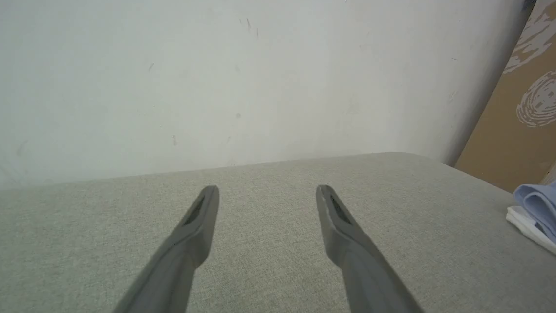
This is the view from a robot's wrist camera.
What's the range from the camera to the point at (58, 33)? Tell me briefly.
The range from the camera to the point at (58, 33) is 0.308 m.
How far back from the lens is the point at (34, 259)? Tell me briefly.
In this image, the depth of the point at (34, 259) is roughly 0.169 m.
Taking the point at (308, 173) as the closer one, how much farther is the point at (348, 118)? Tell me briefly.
The point at (348, 118) is farther from the camera than the point at (308, 173) by 0.295 m.
